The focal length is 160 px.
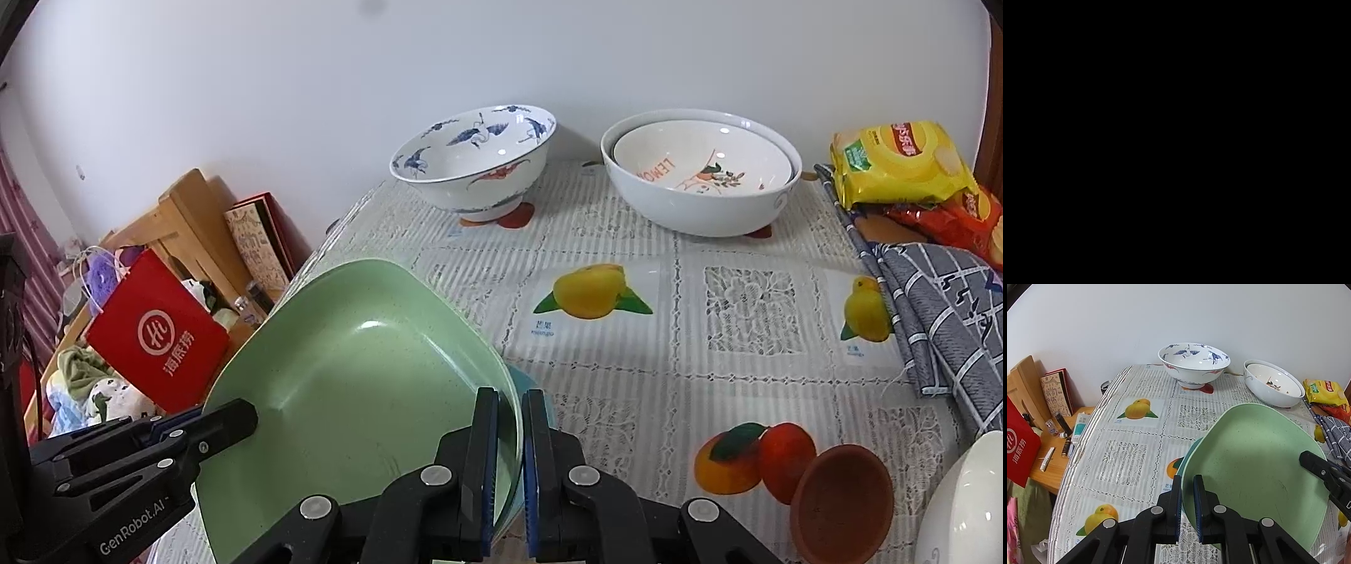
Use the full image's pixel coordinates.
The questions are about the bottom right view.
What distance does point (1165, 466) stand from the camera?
239 millimetres

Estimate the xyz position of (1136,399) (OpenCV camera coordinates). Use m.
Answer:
(-0.101, -0.057, 0.349)

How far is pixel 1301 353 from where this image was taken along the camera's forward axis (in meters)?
0.375

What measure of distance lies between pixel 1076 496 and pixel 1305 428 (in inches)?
20.84

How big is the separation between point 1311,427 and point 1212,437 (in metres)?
0.381

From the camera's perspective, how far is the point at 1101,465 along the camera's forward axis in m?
0.234

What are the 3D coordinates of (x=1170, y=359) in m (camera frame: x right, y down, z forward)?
(-0.024, -0.178, 0.403)

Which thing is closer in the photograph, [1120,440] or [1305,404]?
[1120,440]

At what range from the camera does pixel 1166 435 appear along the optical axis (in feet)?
0.919

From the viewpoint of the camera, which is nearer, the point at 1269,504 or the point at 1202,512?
the point at 1202,512

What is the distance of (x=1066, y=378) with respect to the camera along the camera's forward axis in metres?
0.503

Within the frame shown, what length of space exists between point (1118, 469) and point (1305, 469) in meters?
0.266

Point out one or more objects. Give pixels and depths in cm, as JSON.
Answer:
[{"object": "table", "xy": [1129, 421], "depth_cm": 30.3}, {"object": "green plate", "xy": [1251, 464], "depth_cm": 13.8}]

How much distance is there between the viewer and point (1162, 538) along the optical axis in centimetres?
6.0

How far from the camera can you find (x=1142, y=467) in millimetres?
235

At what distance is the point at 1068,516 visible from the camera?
16.5cm

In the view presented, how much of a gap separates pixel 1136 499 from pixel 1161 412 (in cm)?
18.3
